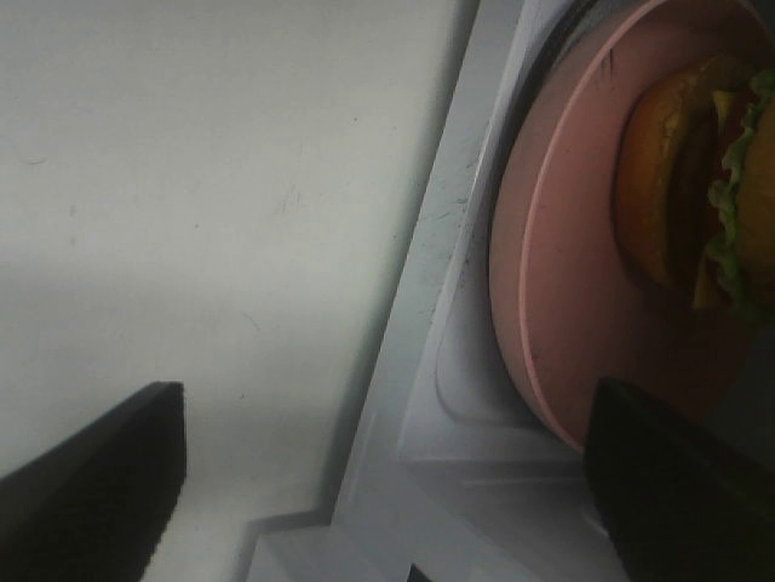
Looking at the gripper, you'd find the burger off to the right in this shot.
Horizontal direction the pink plate at column 579, row 320 must be moved in the image to align with the gripper: left.
the on-screen vertical direction for getting the burger to the pink plate at column 579, row 320 is down
